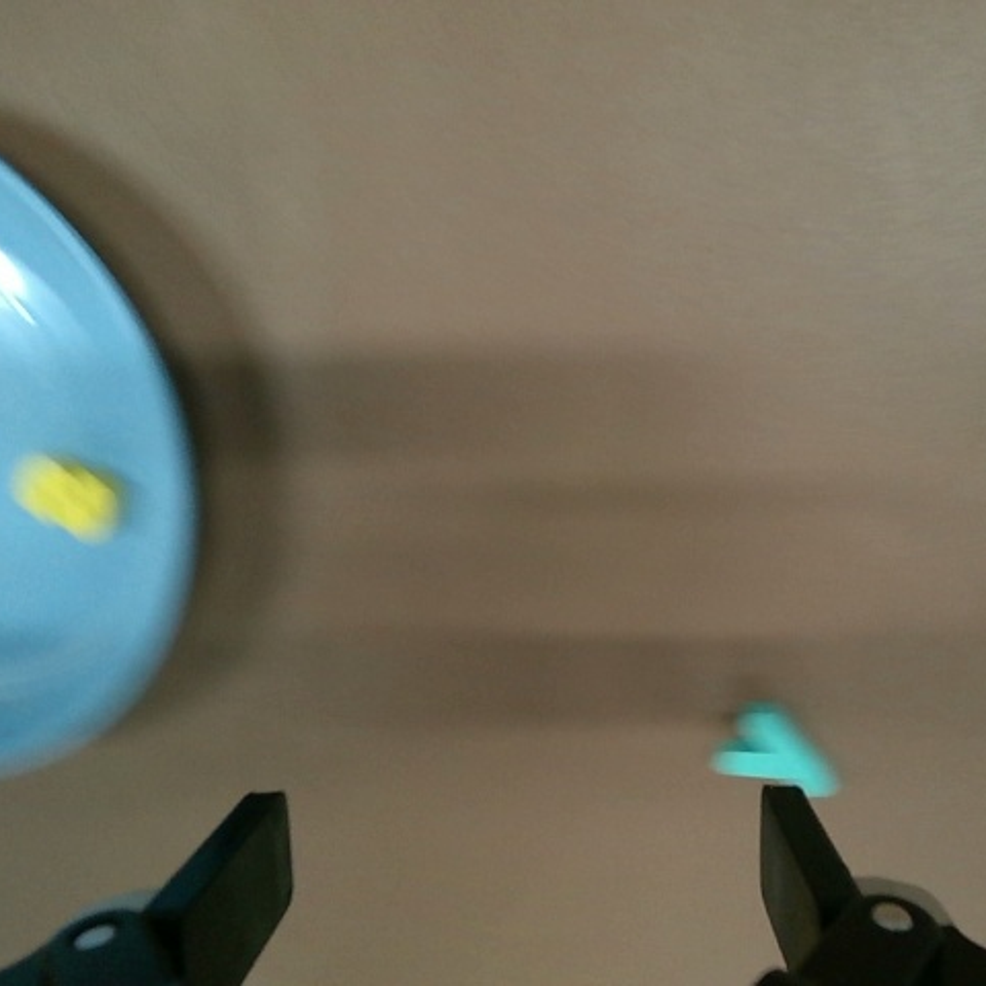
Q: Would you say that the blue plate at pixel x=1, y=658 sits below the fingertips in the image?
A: no
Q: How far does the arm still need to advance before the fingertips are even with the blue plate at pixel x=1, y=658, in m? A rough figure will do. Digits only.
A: 0.09
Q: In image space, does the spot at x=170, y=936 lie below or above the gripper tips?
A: below
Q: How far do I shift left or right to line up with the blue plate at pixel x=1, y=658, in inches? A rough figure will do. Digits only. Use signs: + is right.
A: -7
